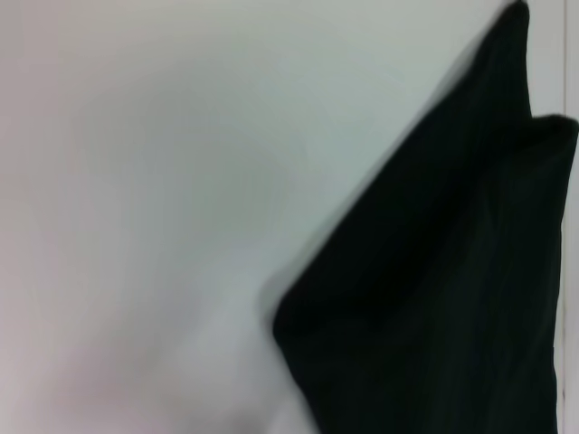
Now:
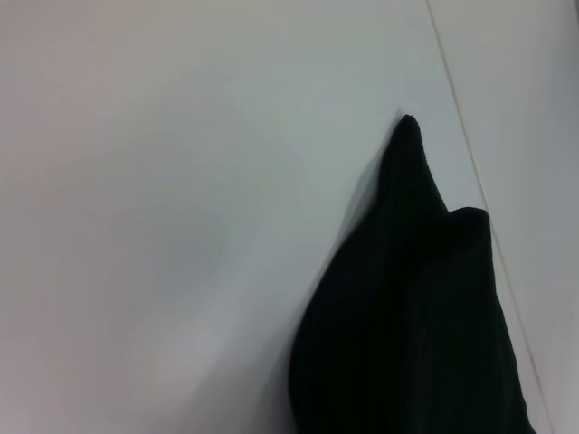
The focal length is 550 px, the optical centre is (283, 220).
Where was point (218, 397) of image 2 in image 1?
[288, 225]
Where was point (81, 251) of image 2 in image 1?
[192, 26]
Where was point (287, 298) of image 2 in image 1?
[366, 153]
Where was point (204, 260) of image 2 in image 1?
[300, 83]
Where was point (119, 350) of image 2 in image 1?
[211, 143]
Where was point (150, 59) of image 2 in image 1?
out of view
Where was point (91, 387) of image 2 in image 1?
[181, 170]
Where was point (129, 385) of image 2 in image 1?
[214, 182]
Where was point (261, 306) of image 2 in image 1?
[342, 151]
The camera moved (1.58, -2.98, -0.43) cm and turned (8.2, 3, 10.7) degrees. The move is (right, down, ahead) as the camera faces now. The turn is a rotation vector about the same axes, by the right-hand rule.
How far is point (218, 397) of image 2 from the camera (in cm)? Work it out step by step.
Same point in image 1: (288, 225)
Lens distortion: small
Corrected for the turn = (288, 225) rotated by (-8.2, -3, -10.7) degrees = (267, 306)
Shift in y = 306 − 397 = -91 px
Pixels from centre = 306 − 220 = 86 px
Depth = (focal length × move down − pixels from centre × move ahead) ÷ shift = (550 × (-2.98) − 86 × (-0.43)) ÷ (-91) = (-1639 − (-36.98)) ÷ (-91) = -1602.02 ÷ (-91) = 17.6 cm
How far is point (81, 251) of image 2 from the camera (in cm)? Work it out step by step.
Same point in image 1: (192, 26)
Lens distortion: small
Corrected for the turn = (192, 26) rotated by (-8.2, -3, -10.7) degrees = (140, 131)
Shift in y = 131 − 251 = -120 px
Pixels from centre = 131 − 220 = -89 px
Depth = (focal length × move down − pixels from centre × move ahead) ÷ shift = (550 × (-2.98) − (-89) × (-0.43)) ÷ (-120) = (-1639 − 38.27) ÷ (-120) = -1677.27 ÷ (-120) = 14.0 cm
